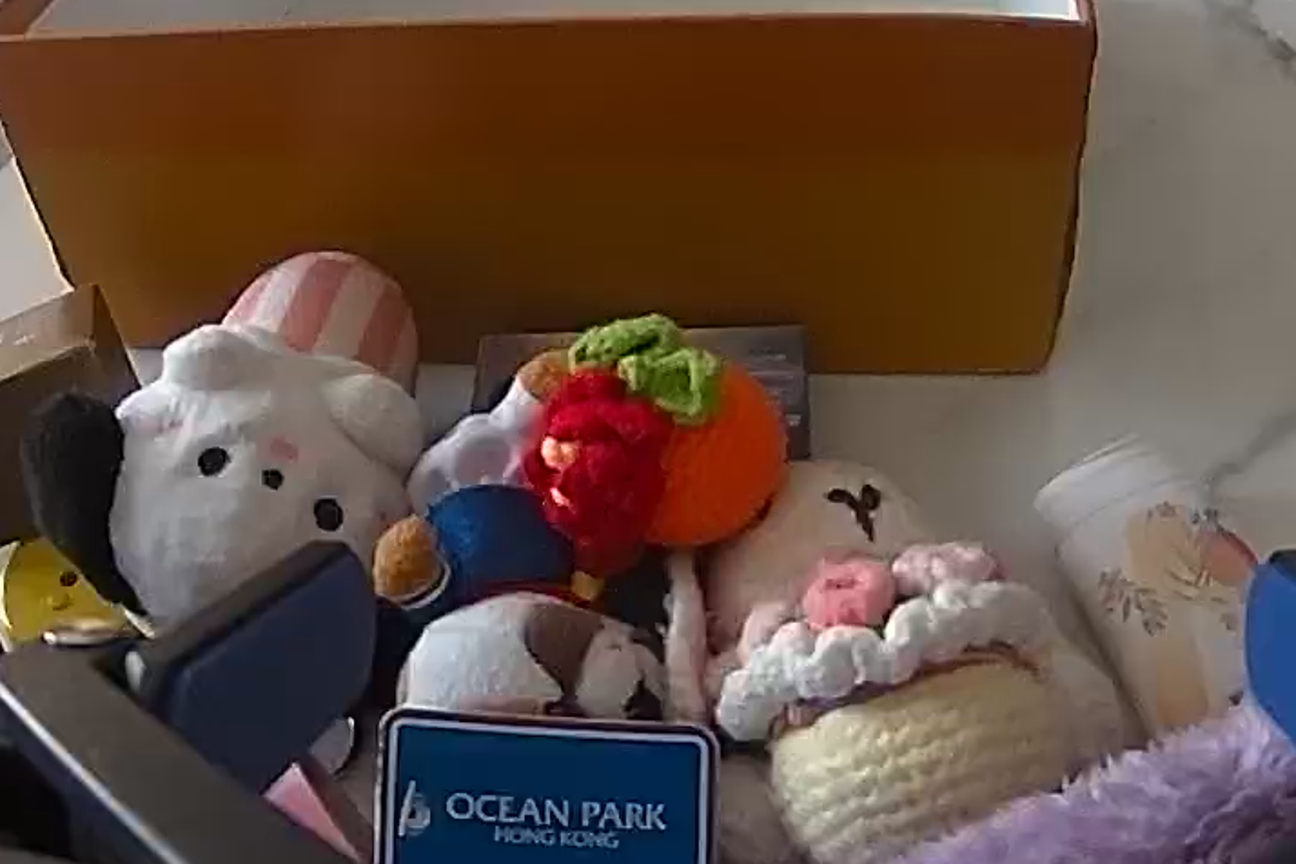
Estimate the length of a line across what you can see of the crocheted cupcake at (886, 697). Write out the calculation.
True size: about 5.8 cm
Endpoints: (770, 751), (1054, 621)
Size in pixels = sqrt((1054 - 770)^2 + (751 - 621)^2) = 312 px
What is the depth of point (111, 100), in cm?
32.7
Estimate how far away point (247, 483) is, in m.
0.271
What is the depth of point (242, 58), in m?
0.319
